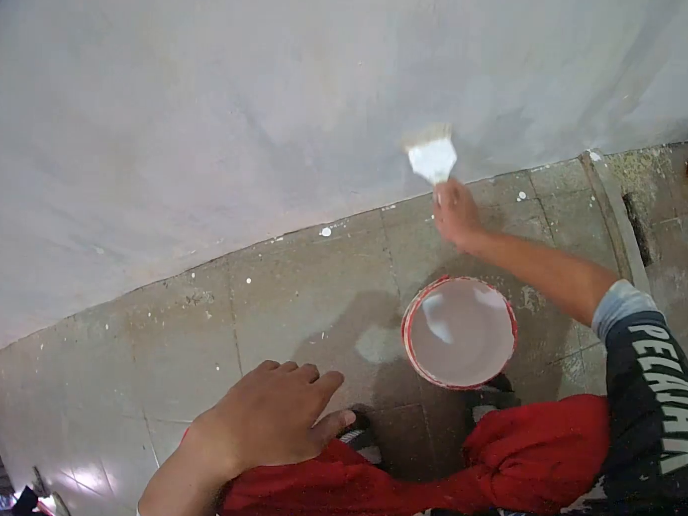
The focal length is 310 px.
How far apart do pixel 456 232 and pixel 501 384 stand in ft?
1.193

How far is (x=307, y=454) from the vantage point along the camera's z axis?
8.69 inches

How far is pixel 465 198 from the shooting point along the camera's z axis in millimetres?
421

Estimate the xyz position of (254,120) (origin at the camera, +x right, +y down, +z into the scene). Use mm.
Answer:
(-115, -167, 341)

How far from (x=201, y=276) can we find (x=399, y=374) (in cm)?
53.8

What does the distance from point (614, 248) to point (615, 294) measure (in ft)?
1.698

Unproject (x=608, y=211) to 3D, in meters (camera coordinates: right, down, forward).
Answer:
(0.674, -0.117, 0.560)

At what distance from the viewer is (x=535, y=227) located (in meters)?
0.620

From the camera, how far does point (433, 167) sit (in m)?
0.458

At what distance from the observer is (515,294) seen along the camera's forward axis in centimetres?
59.7

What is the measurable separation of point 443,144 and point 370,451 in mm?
605

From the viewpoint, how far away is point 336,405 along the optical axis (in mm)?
605

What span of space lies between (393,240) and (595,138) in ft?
2.040

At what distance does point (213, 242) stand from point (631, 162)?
1250 mm

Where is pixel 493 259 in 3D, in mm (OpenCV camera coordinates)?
(201, 3, 379)

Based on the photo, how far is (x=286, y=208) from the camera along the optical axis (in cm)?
59.6

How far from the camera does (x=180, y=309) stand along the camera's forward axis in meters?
0.720

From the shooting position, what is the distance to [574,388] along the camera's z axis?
51.3 cm
